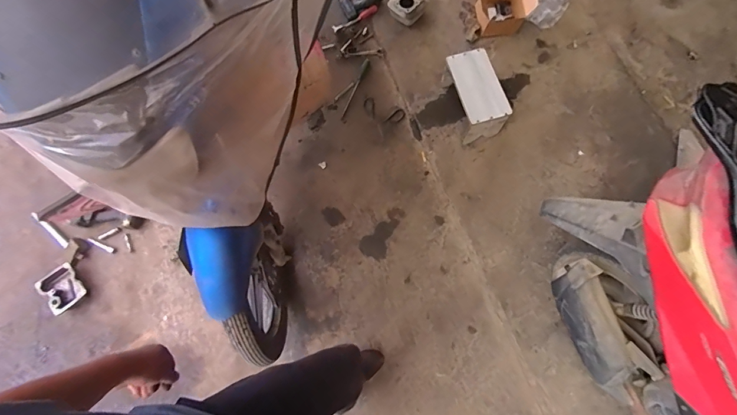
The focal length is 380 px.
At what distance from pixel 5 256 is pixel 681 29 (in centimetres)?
309.2

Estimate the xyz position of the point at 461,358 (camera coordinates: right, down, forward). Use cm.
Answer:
(34.7, 55.9, 140.6)

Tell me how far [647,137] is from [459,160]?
789 millimetres

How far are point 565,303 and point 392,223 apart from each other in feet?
2.275

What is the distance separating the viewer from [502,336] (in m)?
1.404

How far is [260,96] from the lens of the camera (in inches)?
26.54

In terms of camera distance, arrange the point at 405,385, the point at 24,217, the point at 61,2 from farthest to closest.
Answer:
1. the point at 24,217
2. the point at 405,385
3. the point at 61,2

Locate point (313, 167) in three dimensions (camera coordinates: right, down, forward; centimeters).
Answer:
(-22.9, -16.7, 159.1)

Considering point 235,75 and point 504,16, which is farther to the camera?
point 504,16

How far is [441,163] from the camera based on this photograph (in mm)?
1595

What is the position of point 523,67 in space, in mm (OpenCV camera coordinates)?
(692, -624, 1690)

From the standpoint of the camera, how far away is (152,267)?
145.9cm

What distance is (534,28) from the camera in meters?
1.753

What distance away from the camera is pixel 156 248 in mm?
1488

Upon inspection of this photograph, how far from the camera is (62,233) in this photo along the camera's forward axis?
4.783 feet

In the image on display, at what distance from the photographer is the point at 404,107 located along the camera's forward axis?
1.667 m

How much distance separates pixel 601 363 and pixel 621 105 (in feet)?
3.732

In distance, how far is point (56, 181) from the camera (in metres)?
1.592

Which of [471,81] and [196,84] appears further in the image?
[471,81]

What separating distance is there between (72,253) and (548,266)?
1.845 meters

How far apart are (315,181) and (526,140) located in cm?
90.0

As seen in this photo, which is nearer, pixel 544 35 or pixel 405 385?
pixel 405 385

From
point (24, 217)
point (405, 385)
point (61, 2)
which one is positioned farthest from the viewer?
point (24, 217)
